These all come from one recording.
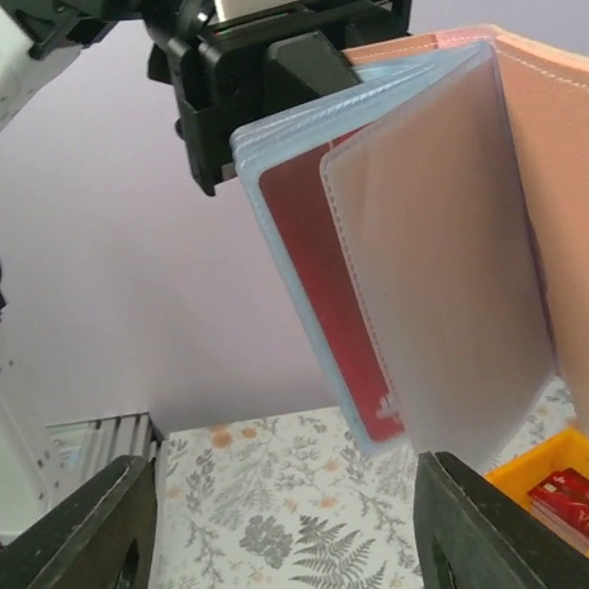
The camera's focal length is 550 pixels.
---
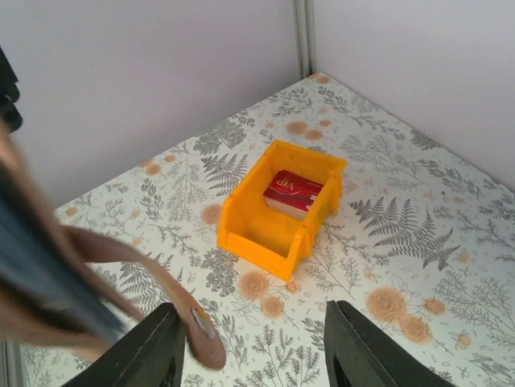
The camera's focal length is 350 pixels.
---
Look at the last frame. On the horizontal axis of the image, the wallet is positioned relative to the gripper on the left.
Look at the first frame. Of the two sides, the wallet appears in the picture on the right.
